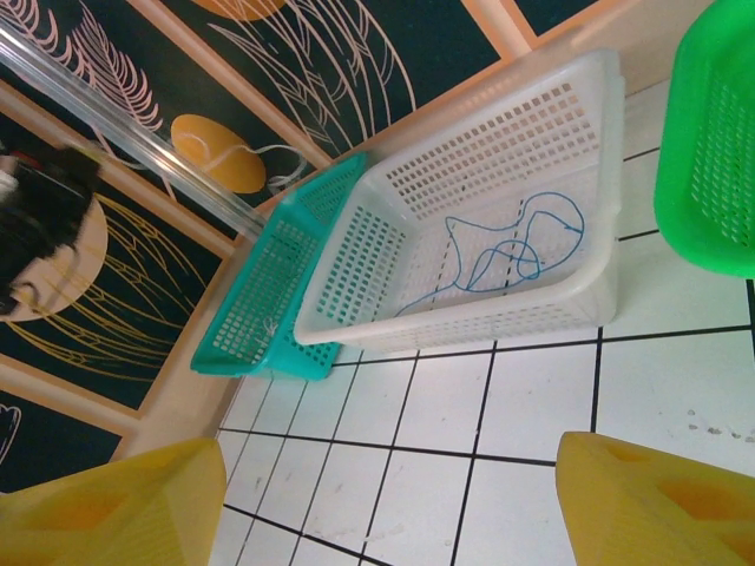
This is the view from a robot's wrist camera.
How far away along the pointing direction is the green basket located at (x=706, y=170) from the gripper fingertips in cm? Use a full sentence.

Projected onto the approach axis, the distance from the fingertips to the green basket located at (x=706, y=170) comes to 24cm.

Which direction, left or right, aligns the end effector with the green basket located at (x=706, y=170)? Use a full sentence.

With respect to the fingers, the green basket located at (x=706, y=170) is located on the right.

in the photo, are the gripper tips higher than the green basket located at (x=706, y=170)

No.

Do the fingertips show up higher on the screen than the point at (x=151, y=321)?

No.

